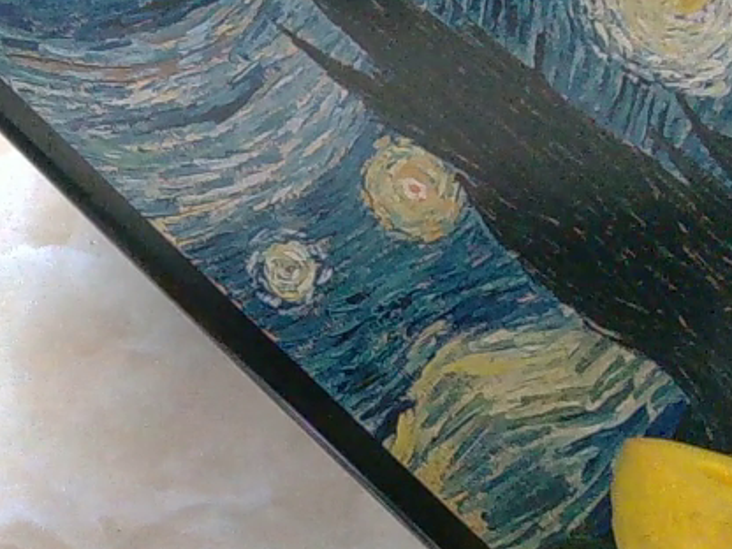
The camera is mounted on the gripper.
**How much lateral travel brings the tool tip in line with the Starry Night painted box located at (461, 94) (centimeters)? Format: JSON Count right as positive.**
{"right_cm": 2.5}

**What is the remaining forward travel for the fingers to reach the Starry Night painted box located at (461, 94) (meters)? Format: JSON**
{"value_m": 0.032}

